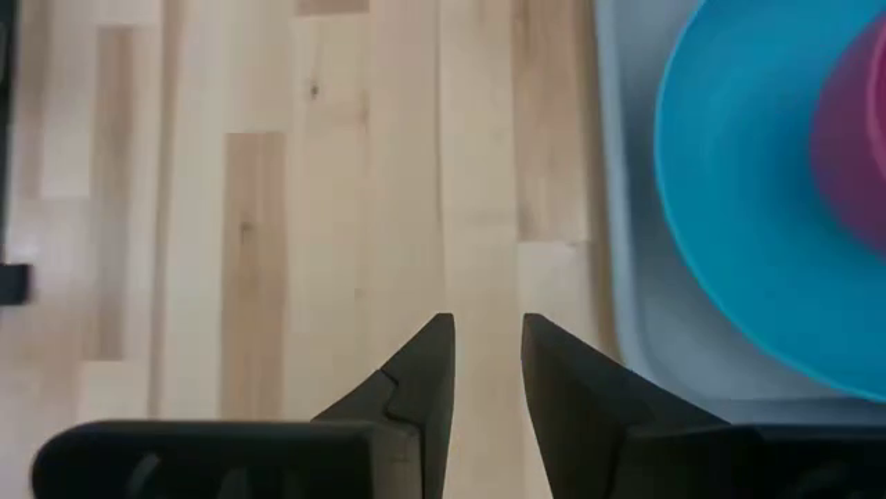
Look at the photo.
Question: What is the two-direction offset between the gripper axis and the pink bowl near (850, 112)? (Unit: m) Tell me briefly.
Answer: Approximately 0.16 meters to the right and 0.04 meters up.

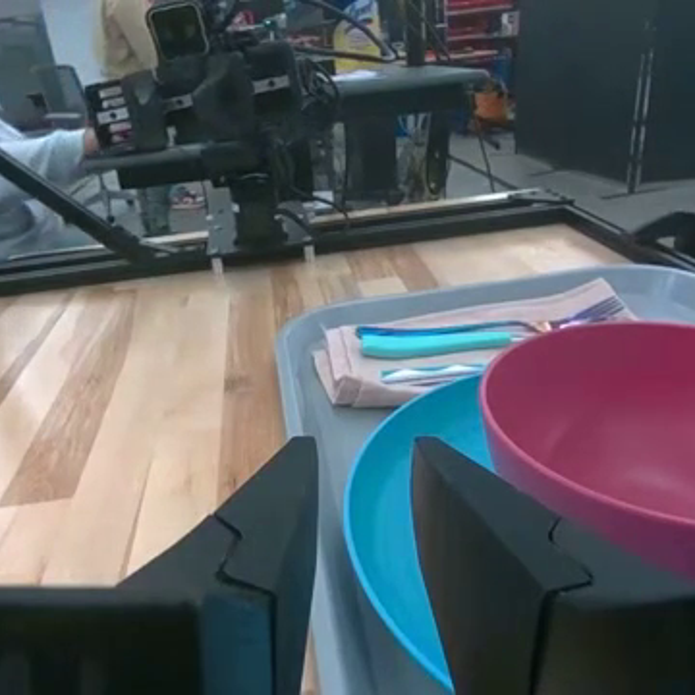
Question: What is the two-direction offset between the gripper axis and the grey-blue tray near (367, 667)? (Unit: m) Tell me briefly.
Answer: Approximately 0.01 meters to the right and 0.14 meters down.

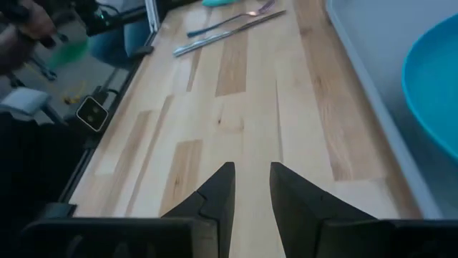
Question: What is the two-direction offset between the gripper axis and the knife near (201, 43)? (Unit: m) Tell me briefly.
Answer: Approximately 0.07 meters to the left and 0.06 meters up.

